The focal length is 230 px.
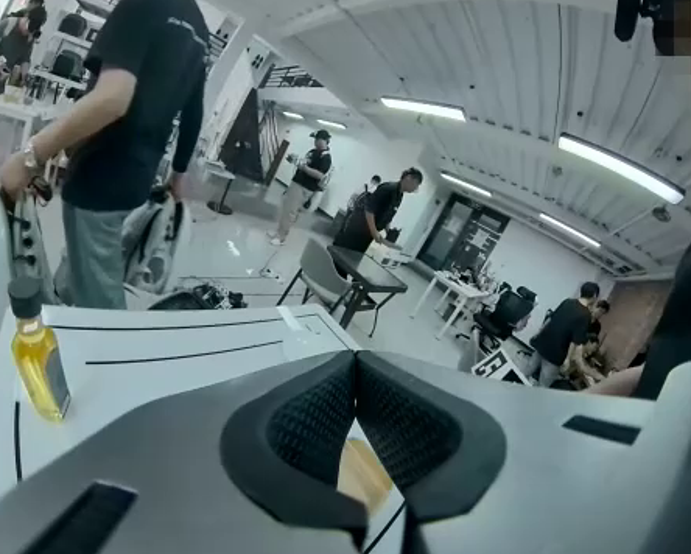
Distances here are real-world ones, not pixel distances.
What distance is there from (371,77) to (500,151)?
2498 millimetres

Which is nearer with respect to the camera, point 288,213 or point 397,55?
point 397,55

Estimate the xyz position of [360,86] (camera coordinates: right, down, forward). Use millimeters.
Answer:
(246, -3420, 3387)

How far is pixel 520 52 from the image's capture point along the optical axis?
1.150m

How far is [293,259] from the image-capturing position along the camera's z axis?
3.301m

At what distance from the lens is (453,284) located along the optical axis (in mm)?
3392

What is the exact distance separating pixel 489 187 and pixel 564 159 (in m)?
2.198

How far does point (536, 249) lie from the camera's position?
4.482 m

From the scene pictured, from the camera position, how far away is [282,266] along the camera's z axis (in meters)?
2.923

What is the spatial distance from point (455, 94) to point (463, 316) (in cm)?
388.5

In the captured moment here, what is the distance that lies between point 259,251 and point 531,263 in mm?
5642

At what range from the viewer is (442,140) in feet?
13.020

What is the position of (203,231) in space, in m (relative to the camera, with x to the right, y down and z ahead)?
(-1.768, -0.523, 2.630)

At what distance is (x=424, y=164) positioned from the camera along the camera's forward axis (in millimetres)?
4460

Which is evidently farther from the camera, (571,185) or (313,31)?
(571,185)

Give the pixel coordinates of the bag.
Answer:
[364, 466]

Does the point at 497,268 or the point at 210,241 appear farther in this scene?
the point at 497,268

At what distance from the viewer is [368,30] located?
71.60 inches
